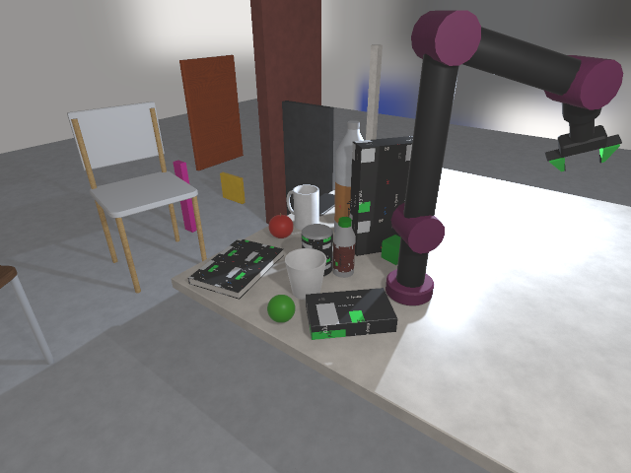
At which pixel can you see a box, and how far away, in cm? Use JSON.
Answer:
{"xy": [350, 313], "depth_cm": 79.2}

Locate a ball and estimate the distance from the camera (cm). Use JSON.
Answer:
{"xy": [281, 308], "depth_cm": 78.9}

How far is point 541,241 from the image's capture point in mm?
1103

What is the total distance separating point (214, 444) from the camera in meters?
1.354

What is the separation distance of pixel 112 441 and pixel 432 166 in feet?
4.491

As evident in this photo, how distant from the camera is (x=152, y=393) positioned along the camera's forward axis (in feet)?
5.046

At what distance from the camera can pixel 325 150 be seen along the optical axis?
7.786ft

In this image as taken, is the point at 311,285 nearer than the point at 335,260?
Yes

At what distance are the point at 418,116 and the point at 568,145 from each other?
0.324 m

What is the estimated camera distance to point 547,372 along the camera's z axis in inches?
27.71

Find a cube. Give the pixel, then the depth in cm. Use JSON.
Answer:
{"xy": [390, 249], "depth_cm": 100.2}

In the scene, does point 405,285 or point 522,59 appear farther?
point 405,285

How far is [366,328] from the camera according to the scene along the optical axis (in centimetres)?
78.1

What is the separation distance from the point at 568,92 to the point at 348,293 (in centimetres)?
53.5

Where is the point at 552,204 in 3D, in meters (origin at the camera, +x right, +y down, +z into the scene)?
(0.771, -0.104, 1.316)

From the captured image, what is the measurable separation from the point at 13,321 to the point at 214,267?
1539 millimetres

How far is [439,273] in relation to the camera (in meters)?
0.974

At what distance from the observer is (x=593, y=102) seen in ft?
2.207

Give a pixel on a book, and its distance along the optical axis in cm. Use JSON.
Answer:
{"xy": [237, 268], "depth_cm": 96.5}

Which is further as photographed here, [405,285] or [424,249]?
[405,285]

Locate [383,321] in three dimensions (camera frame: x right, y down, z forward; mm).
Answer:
(130, 164, 778)
